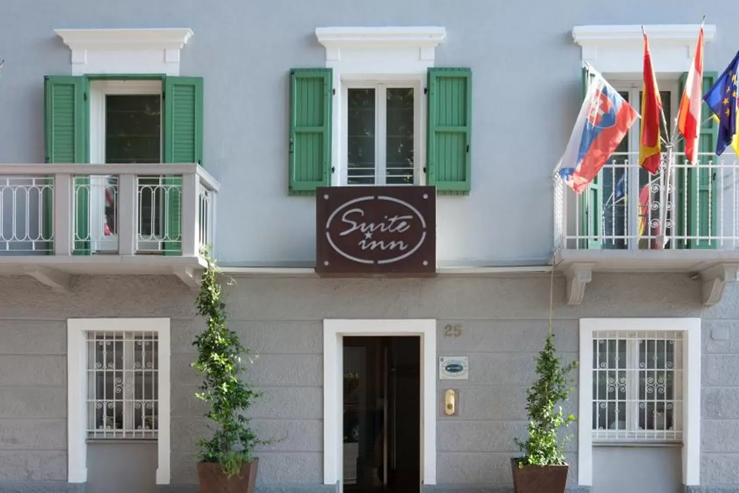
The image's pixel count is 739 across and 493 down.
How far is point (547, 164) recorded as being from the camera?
1362 centimetres

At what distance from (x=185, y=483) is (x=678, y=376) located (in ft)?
19.0

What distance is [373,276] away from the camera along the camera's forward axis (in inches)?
527

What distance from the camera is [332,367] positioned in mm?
13647

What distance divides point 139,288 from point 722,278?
657 centimetres

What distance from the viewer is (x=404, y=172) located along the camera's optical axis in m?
13.9

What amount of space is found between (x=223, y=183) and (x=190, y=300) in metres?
1.40

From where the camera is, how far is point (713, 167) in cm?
1293

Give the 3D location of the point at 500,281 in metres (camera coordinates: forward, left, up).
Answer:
(13.55, -1.50, -0.40)

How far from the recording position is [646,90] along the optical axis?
39.6 feet

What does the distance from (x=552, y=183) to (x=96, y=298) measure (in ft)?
17.8

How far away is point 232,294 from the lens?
13684mm

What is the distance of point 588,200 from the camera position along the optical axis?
42.7ft

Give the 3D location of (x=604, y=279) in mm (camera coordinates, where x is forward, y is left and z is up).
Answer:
(13469, -2678, -375)

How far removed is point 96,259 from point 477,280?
13.9 ft

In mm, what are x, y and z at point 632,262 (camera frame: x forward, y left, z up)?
(12689, -2829, -174)

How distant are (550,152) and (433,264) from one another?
1934 millimetres

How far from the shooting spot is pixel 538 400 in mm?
12806
